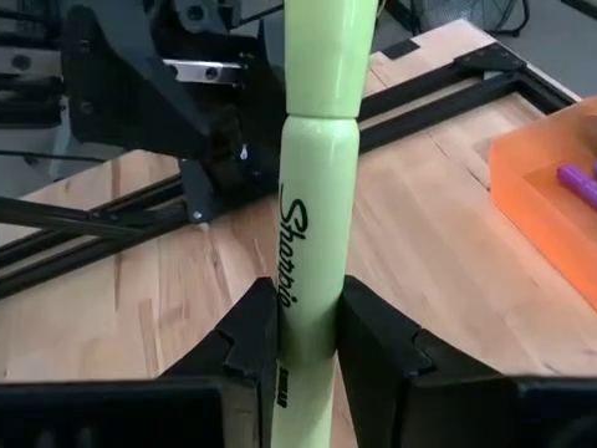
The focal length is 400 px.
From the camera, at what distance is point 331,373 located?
9.9cm

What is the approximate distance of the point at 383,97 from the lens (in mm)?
527

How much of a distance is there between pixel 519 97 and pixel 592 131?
4.42 inches

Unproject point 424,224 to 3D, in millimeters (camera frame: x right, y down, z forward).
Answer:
(129, 1, 428)

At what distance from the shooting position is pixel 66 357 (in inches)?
16.35

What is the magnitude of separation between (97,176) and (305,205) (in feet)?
1.95

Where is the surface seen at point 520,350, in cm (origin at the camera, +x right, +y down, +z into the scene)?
(17.9, 10.2, 33.9)

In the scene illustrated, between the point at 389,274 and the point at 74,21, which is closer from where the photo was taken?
the point at 74,21

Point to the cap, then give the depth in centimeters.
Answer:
[331,50], 7.6 centimeters

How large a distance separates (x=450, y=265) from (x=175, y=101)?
329mm

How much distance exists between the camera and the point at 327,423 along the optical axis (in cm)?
10.5

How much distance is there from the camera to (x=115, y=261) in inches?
18.99

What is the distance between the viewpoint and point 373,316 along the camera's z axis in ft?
0.27

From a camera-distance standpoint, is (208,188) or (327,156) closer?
(327,156)

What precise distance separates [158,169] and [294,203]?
52.5 centimetres

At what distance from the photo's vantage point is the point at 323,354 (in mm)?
95

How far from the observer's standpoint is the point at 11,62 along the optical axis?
0.15 meters

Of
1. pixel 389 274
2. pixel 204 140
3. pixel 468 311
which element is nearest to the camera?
pixel 204 140
